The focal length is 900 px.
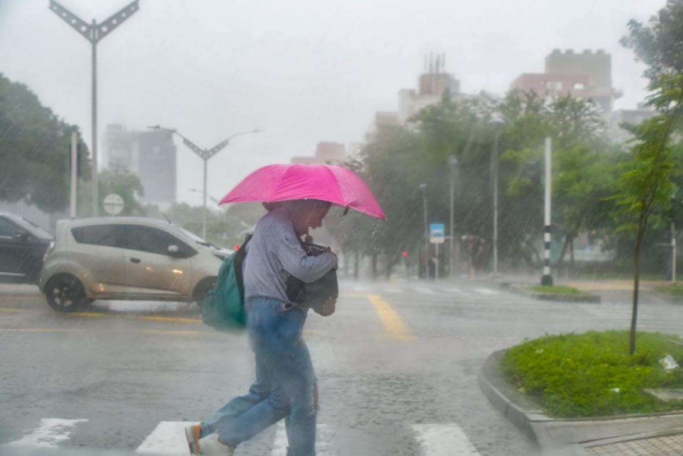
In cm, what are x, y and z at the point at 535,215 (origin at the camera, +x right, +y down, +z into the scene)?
(1015, -64, 4731)

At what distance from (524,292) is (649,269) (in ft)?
78.5

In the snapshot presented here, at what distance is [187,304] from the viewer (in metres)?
16.0

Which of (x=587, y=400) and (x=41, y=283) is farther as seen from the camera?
(x=41, y=283)

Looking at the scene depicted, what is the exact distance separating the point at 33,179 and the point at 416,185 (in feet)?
59.1

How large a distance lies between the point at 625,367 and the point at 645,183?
175cm

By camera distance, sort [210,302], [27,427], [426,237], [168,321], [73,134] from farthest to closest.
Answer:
[426,237] > [73,134] > [168,321] > [27,427] > [210,302]

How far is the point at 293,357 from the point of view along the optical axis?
15.4 ft

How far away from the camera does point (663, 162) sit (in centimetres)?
823

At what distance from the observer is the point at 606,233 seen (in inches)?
1982

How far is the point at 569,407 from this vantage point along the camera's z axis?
6605 millimetres

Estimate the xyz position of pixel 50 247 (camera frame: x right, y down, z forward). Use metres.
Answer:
(-4.59, 0.31, 14.26)

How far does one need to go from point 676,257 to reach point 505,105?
12932 mm

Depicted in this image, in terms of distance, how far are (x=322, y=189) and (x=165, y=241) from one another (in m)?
9.79

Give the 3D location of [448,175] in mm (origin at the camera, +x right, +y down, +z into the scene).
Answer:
(5171, -2523, 43812)

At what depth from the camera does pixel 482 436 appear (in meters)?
6.68

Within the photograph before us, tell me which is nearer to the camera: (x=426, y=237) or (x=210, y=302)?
(x=210, y=302)

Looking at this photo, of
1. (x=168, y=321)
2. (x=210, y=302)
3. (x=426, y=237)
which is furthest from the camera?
(x=426, y=237)

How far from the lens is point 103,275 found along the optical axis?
14.0 metres

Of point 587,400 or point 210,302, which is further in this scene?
point 587,400

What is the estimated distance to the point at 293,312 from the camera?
4.67 m

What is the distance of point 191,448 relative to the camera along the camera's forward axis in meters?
5.09

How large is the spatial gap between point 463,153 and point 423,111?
11.9 feet
